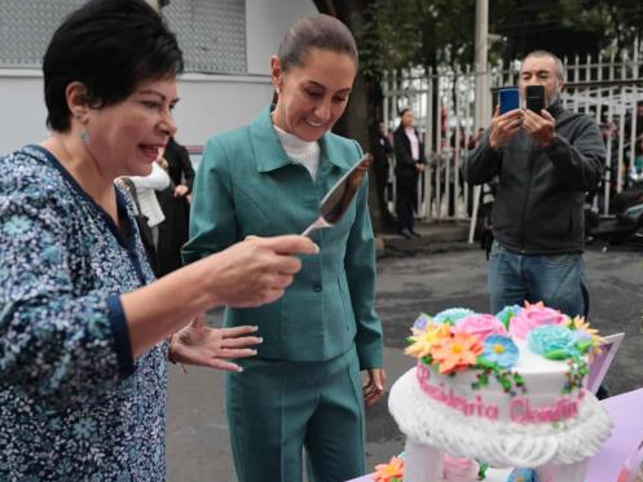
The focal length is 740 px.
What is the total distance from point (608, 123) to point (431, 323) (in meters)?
9.25

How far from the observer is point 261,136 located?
2033 millimetres

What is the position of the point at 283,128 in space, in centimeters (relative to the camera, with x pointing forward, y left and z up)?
(205, 10, 31)

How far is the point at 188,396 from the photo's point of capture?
14.6ft

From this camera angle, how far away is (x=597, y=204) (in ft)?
32.9

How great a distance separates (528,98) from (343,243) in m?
1.51

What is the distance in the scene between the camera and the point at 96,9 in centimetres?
125

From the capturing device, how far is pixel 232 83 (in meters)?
8.49

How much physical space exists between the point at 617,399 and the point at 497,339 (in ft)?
3.76

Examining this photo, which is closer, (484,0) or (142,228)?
(142,228)

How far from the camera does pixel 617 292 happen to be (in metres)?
6.86

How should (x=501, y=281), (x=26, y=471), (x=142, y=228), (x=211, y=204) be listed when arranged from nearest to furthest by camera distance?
1. (x=26, y=471)
2. (x=142, y=228)
3. (x=211, y=204)
4. (x=501, y=281)

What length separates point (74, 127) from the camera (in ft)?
4.30

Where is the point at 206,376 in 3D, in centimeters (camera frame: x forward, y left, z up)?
(478, 74, -88)

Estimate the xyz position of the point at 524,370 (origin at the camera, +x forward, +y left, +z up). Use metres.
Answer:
(1.18, -0.32, -0.21)

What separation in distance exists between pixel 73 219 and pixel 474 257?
316 inches

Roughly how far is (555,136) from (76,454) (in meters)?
2.40

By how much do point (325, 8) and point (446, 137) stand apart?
107 inches

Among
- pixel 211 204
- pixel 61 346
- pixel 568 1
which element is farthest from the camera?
pixel 568 1

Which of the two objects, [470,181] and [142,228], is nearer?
[142,228]

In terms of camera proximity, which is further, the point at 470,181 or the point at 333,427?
the point at 470,181

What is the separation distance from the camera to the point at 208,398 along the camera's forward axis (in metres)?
4.41

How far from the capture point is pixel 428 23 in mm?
16333
